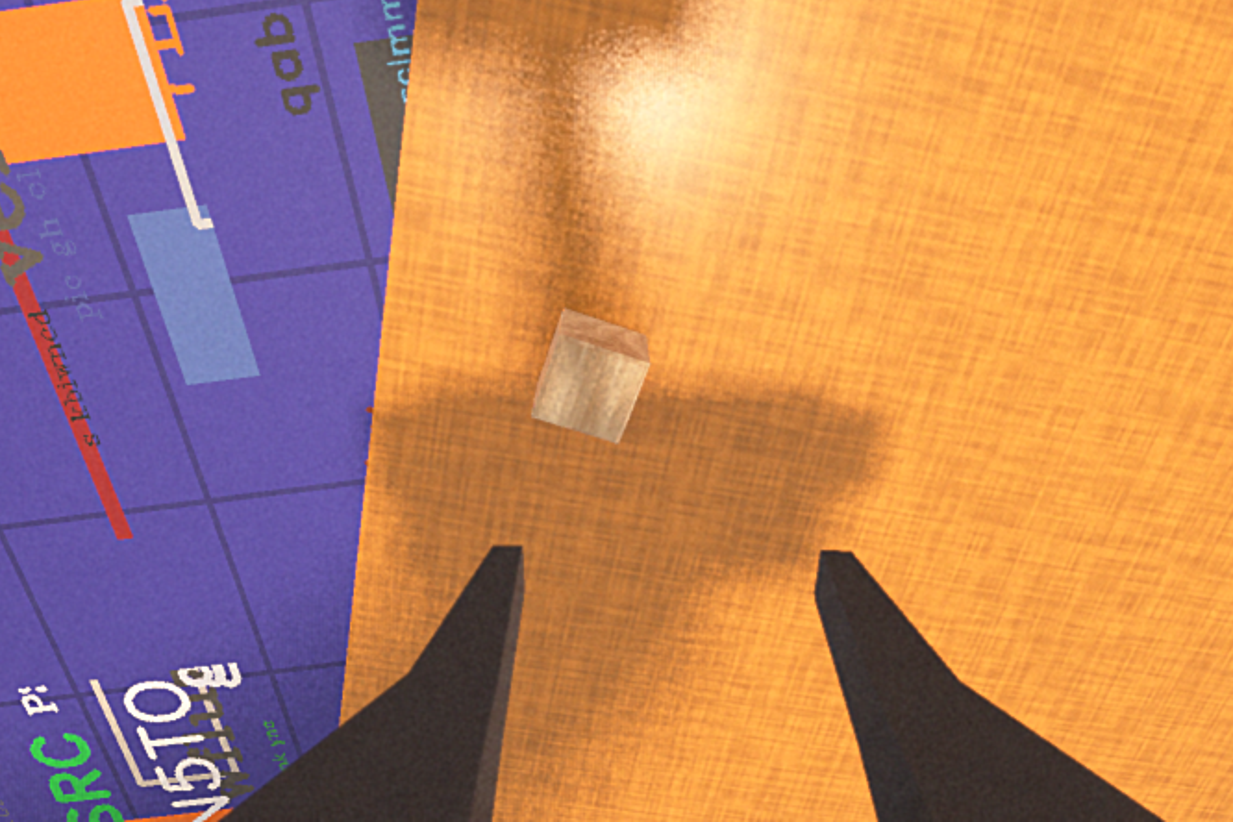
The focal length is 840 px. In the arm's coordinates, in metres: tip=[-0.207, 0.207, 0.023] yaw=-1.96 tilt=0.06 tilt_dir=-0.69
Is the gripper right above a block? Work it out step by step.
Block: pixel (591, 376)
Where the gripper would land: (647, 386)
Gap right in the image ≈ -0.013 m
Gap up in the image ≈ 0.011 m
Image right, in the arm's axes = (cos(yaw), sin(yaw)) = (cos(-1.96), sin(-1.96)) = (-0.379, -0.925)
Image up, in the arm's axes = (-sin(yaw), cos(yaw)) = (0.925, -0.379)
Move = gap right × image right + gap up × image up = -0.013 × (-0.379, -0.925) + 0.011 × (0.925, -0.379) = (0.015, 0.008) m
Target = tip + move = (-0.207, 0.207) + (0.015, 0.008) = (-0.192, 0.215) m
Distance to move = √(0.015² + 0.008²) = 0.017 m
Lined up (within 0.02 m)? 0.017 < 0.02, so yes
